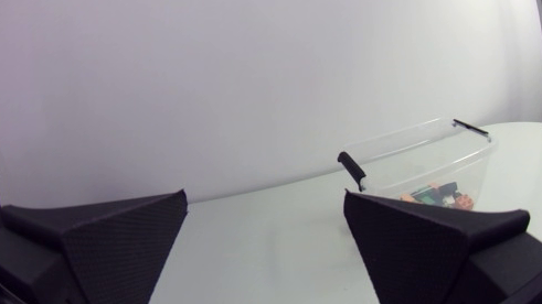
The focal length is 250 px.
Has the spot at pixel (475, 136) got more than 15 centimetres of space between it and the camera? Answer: Yes
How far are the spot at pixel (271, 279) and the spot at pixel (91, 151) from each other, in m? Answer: Roughly 0.723 metres in a straight line.
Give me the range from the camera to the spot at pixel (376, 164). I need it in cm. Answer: About 48.6 centimetres from the camera.
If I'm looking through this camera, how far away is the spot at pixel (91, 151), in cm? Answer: Depth: 71.0 centimetres.
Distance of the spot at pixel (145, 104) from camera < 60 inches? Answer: Yes
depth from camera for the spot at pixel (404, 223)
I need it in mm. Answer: Maybe 63 millimetres.
